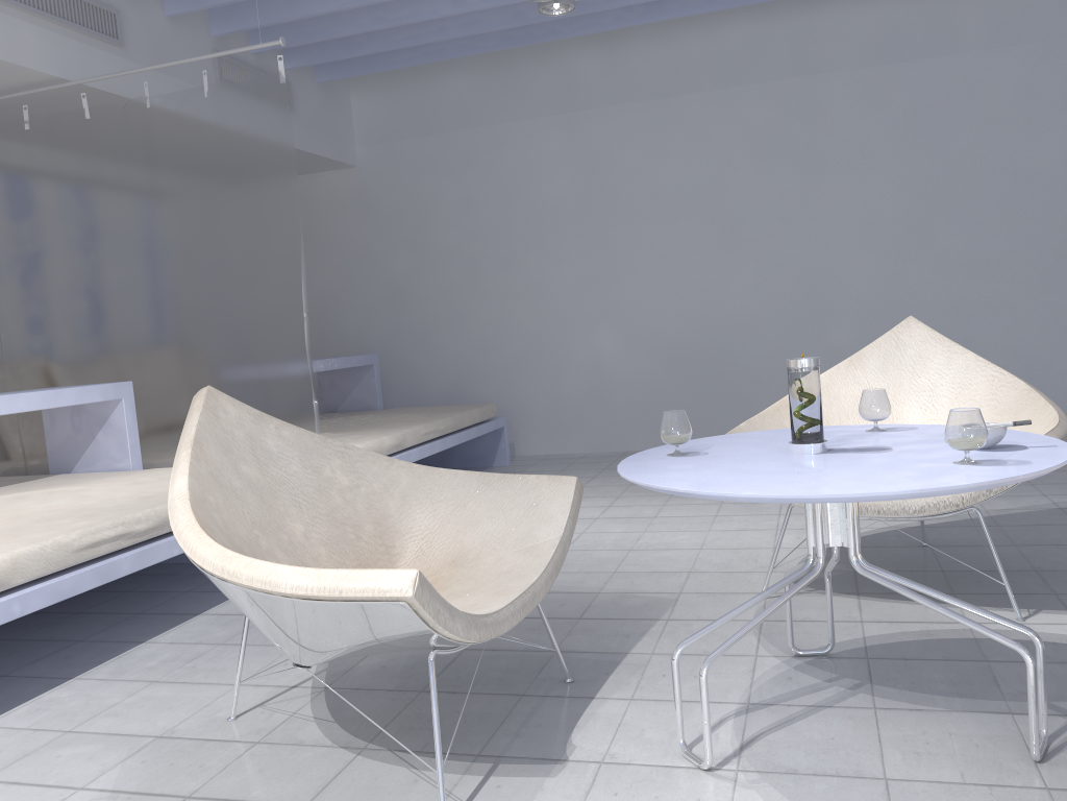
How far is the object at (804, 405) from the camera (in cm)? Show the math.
Opposite edges: (801, 357), (808, 451)
True span ~ 18.6 cm
Span in pixels = sqrt((808 - 801)**2 + (451 - 357)**2) = 94 px
Focal length ~ 920 px
Depth = focal length * true span / span in pixels = 920 * 18.6 / 94 = 182.0 cm
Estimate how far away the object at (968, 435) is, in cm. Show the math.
Opposite edges: (966, 407), (966, 464)
True span ~ 9.5 cm
Span in pixels = 464 - 407 = 57 px
Depth = focal length * true span / span in pixels = 920 * 9.5 / 57 = 153.3 cm
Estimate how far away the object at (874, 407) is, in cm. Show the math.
Opposite edges: (874, 389), (874, 431)
True span ~ 9.3 cm
Span in pixels = 431 - 389 = 42 px
Depth = focal length * true span / span in pixels = 920 * 9.3 / 42 = 203.7 cm
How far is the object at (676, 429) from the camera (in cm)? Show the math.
Opposite edges: (676, 410), (676, 455)
True span ~ 9.4 cm
Span in pixels = 455 - 410 = 45 px
Depth = focal length * true span / span in pixels = 920 * 9.4 / 45 = 192.2 cm
